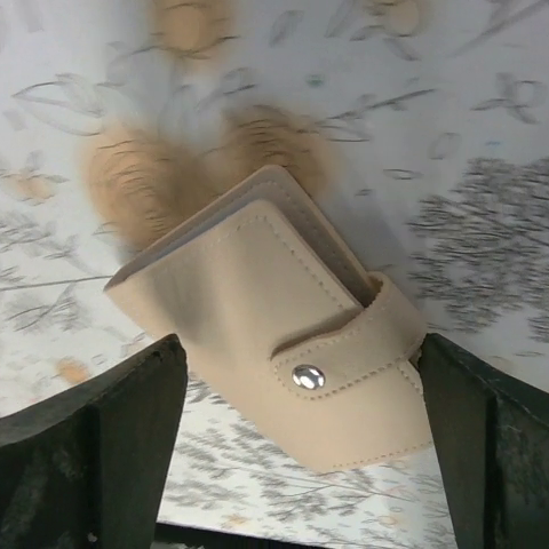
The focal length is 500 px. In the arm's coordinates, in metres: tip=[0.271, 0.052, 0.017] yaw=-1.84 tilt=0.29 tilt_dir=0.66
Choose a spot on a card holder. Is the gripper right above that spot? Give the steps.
Card holder: pixel (299, 328)
Going straight down, the gripper lands at: (302, 340)
Offset right in the image ≈ 0.002 m
Offset up in the image ≈ 0.017 m
Image right, in the arm's axes = (cos(yaw), sin(yaw)) = (cos(-1.84), sin(-1.84)) = (-0.266, -0.964)
Image up, in the arm's axes = (-sin(yaw), cos(yaw)) = (0.964, -0.266)
Move = offset right · image right + offset up · image up = 0.002 · (-0.266, -0.964) + 0.017 · (0.964, -0.266) = (0.016, -0.006) m
New position = tip + move = (0.271, 0.052) + (0.016, -0.006) = (0.287, 0.046) m
Length of the move = √(0.016² + (-0.006)²) = 0.017 m
Lined up (within 0.02 m)? 0.017 < 0.02, so yes
